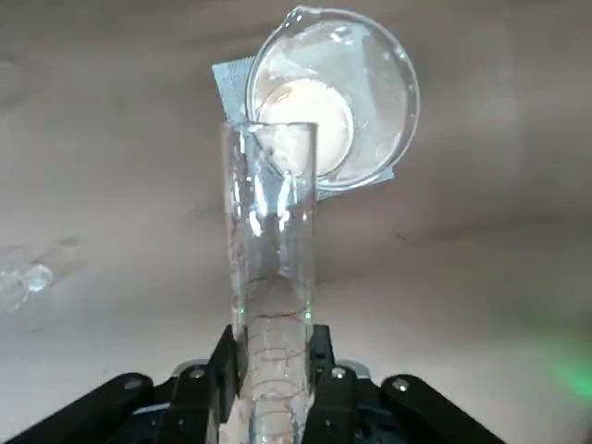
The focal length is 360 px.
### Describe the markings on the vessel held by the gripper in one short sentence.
It has thin reddish-brown curved lines around its lower part.

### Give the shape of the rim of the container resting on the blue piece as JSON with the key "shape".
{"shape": "round"}

### does the surface at 126,117 exceed 20 cm in distance from the camera
Yes or no?
Yes

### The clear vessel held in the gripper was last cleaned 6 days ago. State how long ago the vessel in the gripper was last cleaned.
6 days ago

### The point at 270,278 vs the surface at 360,281: is the first one farther from the camera? Yes or no?
No

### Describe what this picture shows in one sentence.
A black gripper holds a clear cylindrical vessel in front of a round, spouted clear container that rests on a light blue cloth-like piece on a greyish-brown surface.

